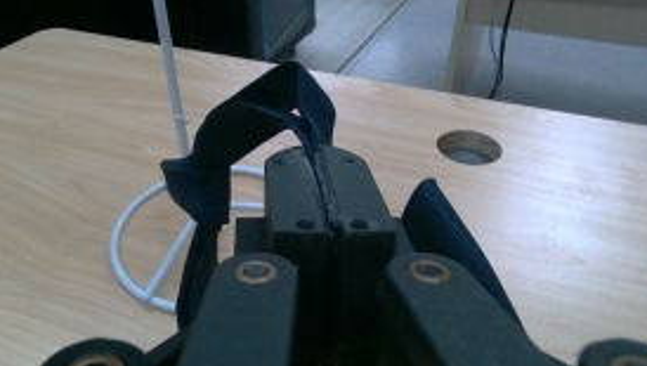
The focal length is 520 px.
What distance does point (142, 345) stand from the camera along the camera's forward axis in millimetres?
267

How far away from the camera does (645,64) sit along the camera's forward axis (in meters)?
1.980

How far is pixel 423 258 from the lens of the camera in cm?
7.7

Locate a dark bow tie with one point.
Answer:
(251, 133)

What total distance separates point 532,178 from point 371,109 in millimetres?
146

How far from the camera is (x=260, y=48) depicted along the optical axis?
1.676m

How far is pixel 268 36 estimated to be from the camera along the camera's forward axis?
1.728 metres

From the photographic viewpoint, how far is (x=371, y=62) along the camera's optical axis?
1.965 metres

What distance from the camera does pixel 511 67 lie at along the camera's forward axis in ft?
6.483

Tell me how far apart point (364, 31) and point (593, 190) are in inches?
76.03

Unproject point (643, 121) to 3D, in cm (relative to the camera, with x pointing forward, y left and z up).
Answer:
(167.5, -97.8, 19.1)

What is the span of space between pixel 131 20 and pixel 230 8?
0.290 metres

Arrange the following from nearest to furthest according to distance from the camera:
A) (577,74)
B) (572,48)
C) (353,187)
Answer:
(353,187)
(577,74)
(572,48)

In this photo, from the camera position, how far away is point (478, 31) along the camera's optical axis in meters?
1.609

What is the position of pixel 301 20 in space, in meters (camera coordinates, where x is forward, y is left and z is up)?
(2.001, 0.091, 0.642)

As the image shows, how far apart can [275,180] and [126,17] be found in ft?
4.978

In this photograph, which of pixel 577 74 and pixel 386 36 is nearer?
pixel 577 74

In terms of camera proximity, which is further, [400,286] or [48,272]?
[48,272]
